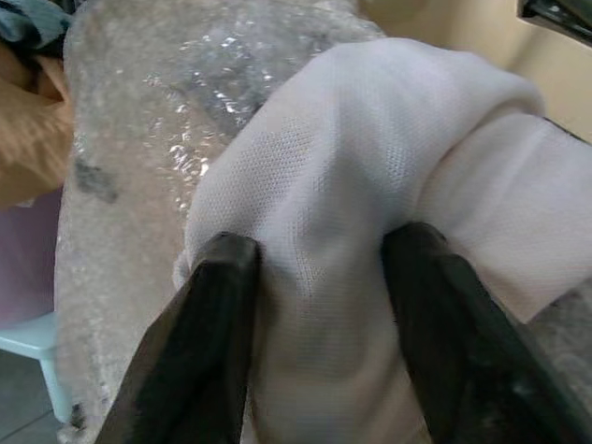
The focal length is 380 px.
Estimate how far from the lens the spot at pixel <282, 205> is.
It's 8.7 centimetres away.

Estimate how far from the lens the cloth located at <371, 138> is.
It's 8.8 centimetres away.

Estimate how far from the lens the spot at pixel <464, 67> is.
It's 10.3 centimetres away.

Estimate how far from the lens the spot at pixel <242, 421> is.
It's 7.4 centimetres away.

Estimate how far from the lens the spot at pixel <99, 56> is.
It's 18.0 centimetres away.

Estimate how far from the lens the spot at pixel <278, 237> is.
It's 8.6 centimetres away.

